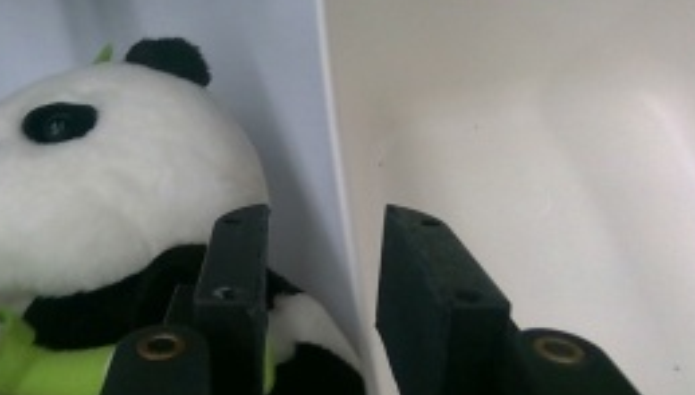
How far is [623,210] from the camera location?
28.0cm

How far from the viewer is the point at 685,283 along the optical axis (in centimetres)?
26.9

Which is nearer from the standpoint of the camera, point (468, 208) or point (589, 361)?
point (589, 361)

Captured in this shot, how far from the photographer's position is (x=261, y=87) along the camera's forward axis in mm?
306

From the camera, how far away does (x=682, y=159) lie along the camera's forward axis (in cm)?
28.7

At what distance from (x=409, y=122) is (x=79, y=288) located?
0.179m

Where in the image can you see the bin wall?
(344,157)

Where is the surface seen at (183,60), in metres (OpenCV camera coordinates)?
(-0.066, -0.056, 0.230)

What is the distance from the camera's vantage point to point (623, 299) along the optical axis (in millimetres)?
267

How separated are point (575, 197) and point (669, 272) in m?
0.049

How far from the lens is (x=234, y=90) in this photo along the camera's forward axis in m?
0.306

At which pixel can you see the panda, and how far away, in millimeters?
(87, 197), 172 millimeters

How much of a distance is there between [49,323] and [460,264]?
0.136 metres

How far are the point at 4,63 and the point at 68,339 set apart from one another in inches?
8.90

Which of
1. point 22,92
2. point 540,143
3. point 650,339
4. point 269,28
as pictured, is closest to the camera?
point 22,92

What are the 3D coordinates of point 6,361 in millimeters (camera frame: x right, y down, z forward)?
(-93, 45, 146)

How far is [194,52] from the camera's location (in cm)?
23.3

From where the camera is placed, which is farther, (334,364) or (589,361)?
(334,364)

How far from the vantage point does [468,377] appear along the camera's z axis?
77 millimetres
